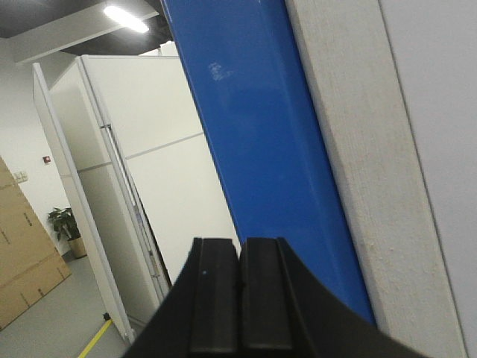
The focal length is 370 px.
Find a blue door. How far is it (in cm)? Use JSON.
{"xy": [260, 141], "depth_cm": 16.9}
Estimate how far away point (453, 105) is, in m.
0.230
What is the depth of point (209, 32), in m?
0.167
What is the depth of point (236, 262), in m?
0.104
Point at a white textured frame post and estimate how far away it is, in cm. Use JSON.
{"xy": [358, 150], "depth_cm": 17.3}
